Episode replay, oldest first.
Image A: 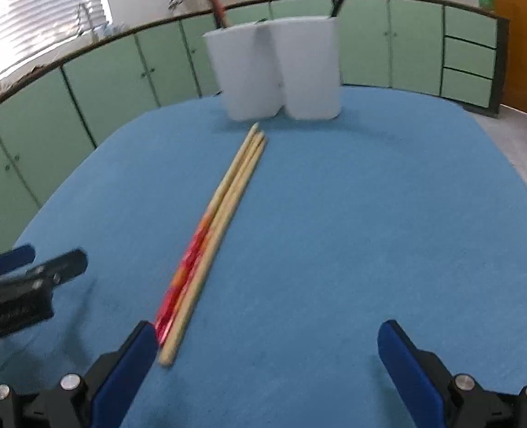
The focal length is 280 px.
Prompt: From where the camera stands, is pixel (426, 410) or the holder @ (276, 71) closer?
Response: Pixel (426, 410).

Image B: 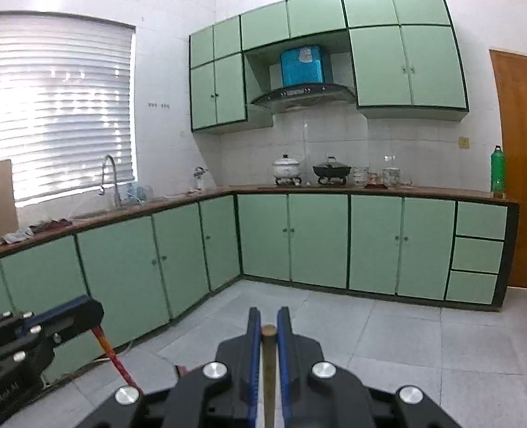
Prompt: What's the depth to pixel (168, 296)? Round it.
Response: 167 centimetres.

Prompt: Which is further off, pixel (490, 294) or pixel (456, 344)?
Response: Pixel (490, 294).

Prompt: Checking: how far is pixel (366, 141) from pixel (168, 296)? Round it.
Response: 193 centimetres.

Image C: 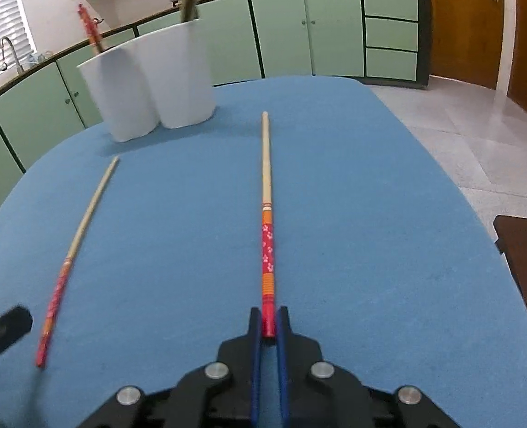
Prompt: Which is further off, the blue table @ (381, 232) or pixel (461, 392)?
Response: The blue table @ (381, 232).

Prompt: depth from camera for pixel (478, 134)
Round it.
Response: 118 centimetres.

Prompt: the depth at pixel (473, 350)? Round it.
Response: 9 centimetres.

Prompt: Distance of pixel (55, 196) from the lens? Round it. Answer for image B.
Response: 151 centimetres.

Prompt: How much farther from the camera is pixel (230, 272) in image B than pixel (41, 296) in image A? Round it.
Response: 219 centimetres.

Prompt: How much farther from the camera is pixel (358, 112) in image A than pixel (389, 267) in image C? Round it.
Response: 18 centimetres.

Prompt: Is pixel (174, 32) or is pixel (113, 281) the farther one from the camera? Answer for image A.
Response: Pixel (174, 32).

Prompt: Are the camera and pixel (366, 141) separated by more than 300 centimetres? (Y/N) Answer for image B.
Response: N.

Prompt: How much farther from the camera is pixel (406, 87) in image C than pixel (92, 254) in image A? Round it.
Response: 150 centimetres.

